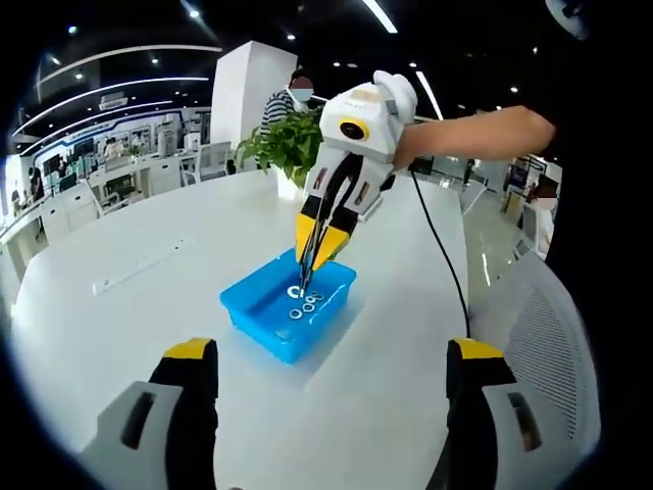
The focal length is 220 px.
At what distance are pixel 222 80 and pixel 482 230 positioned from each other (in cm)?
486.5

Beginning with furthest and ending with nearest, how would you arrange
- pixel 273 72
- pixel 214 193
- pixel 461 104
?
pixel 461 104 > pixel 273 72 > pixel 214 193

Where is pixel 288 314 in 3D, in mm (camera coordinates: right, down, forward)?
(-61, 101, 299)

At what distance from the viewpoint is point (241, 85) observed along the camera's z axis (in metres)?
2.276

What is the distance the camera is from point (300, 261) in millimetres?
213

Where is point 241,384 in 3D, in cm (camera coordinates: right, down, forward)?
(-10.2, 15.8, 19.4)

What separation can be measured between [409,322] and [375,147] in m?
0.260

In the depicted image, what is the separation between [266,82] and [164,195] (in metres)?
2.878

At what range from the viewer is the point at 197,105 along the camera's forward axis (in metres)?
3.787

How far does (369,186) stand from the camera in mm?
204

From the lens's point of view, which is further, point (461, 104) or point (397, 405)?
point (461, 104)

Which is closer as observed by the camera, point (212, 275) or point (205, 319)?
point (205, 319)

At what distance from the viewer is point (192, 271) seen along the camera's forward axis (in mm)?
353

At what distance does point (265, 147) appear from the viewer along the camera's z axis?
2.042 ft

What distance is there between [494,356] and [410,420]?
0.175m

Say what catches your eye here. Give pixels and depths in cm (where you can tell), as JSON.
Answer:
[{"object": "tweezers", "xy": [306, 273], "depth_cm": 21.9}, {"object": "washers", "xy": [308, 307], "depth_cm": 31.8}, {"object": "container", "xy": [245, 307]}]

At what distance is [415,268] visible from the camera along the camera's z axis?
444mm

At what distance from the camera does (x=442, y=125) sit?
0.777ft
